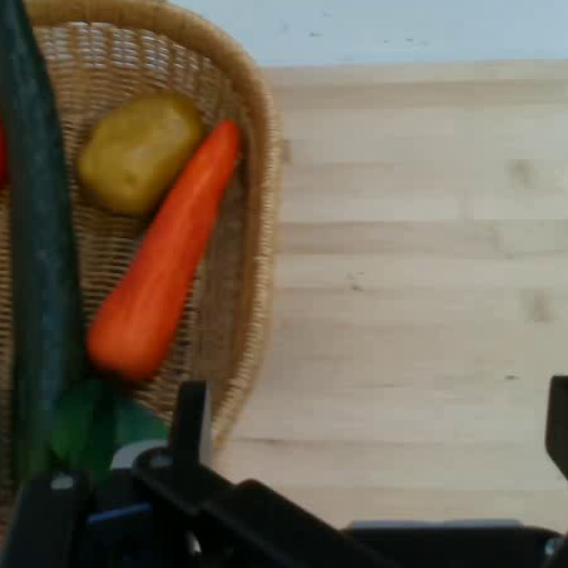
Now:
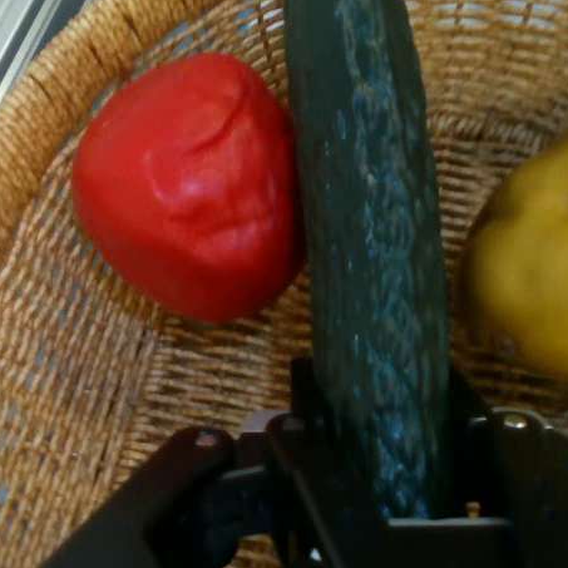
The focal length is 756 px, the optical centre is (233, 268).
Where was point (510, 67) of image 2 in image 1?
[120, 85]
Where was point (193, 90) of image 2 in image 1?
out of view
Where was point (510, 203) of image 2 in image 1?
[92, 135]
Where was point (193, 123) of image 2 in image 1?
out of view
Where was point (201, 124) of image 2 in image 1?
out of view
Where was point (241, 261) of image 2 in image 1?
out of view
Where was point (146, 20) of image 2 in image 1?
out of view
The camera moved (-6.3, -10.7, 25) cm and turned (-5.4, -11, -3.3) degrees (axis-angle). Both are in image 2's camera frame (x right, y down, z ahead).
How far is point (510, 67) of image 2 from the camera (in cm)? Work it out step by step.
Match in image 1: (120, 85)
Lens distortion: small
With the camera's turn undone = (120, 85) rotated by (5.4, 11, 3.3) degrees = (278, 7)
Parallax in x = 278 - 510 = -232 px
Pixels from centre = 278 - 233 = 45 px
Depth = (focal length * move right - pixels from centre * move ahead) / parallax = (756 * (-6.3) - 45 * 25) / (-232) = (-4762.8 - 1125) / (-232) = -5887.8 / (-232) = 25.4 cm
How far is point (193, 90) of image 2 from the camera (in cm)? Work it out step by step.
Match in image 1: out of view, so can't triangulate
Estimated depth: about 20.8 cm
